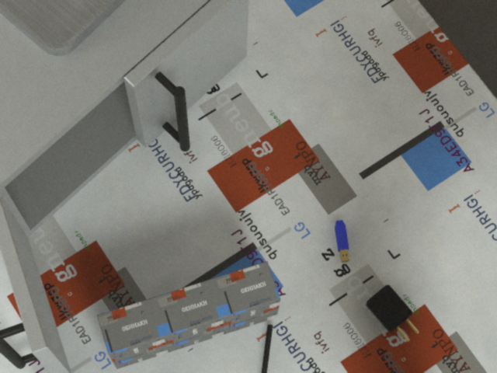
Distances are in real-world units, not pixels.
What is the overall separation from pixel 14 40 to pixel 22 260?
209 millimetres

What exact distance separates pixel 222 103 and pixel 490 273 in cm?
33.5

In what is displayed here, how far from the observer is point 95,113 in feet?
3.971

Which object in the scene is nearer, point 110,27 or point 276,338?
point 110,27

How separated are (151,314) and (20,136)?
205mm

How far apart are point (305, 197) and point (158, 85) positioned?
20.7cm

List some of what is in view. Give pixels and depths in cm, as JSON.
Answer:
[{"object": "plug", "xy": [342, 240], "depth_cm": 117.4}]

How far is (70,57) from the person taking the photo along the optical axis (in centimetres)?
106.0

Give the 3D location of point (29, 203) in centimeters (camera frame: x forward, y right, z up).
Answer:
(117.8, -22.7, -1.7)

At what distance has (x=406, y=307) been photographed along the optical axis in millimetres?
1145

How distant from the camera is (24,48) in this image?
1063 mm

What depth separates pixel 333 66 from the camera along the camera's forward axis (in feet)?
4.087

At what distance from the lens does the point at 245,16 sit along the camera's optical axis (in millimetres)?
1148

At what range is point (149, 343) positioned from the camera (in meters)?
1.068

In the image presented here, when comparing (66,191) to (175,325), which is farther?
(66,191)

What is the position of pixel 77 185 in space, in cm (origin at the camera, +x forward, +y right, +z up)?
(118.5, -17.8, 0.1)

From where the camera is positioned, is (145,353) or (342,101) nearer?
(145,353)

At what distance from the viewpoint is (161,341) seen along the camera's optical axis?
1.079m
